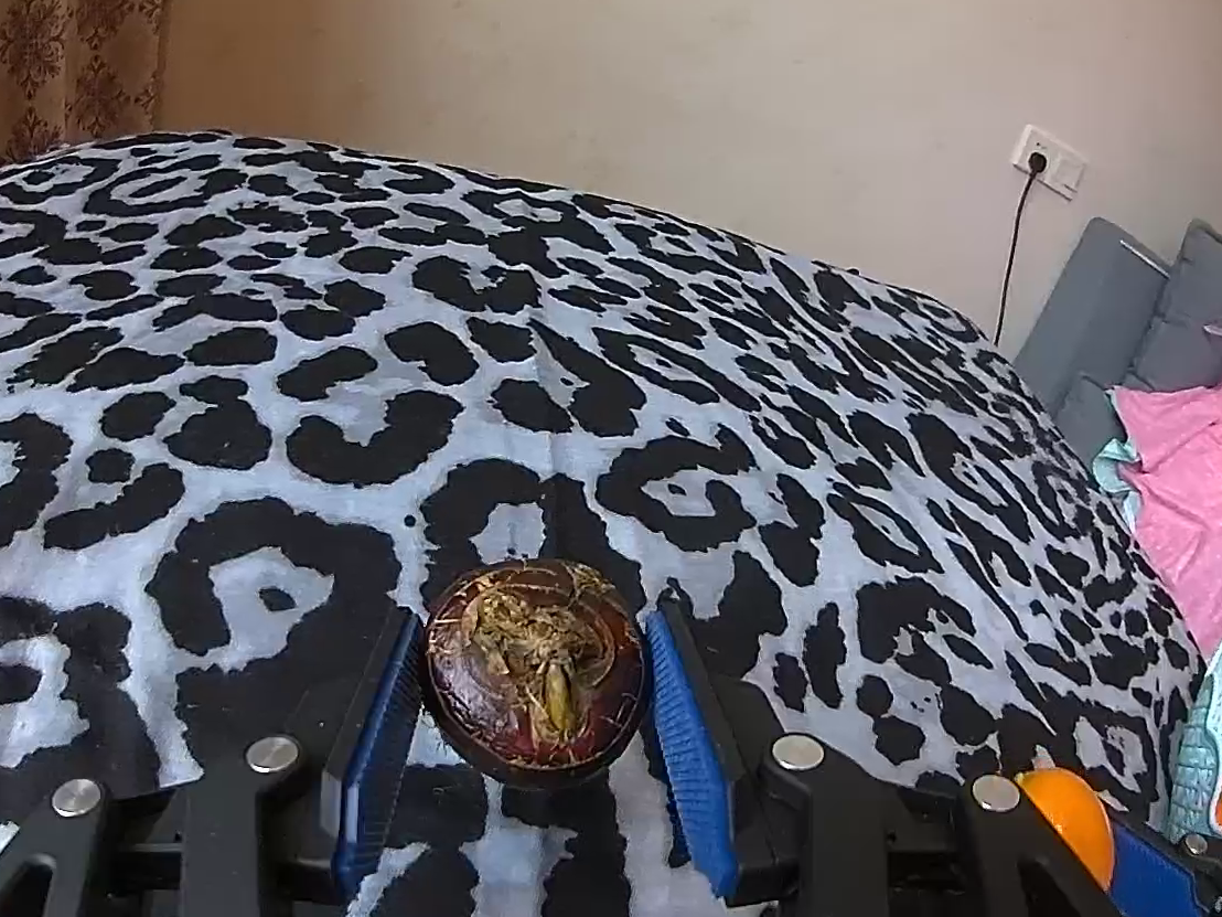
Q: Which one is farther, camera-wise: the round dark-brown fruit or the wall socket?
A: Looks like the wall socket.
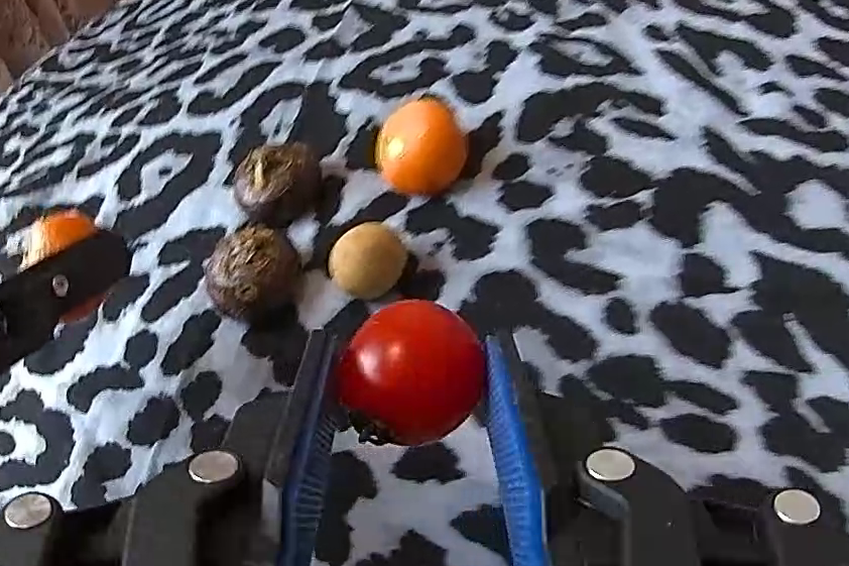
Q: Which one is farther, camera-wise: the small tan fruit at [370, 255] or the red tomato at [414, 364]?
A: Looks like the small tan fruit.
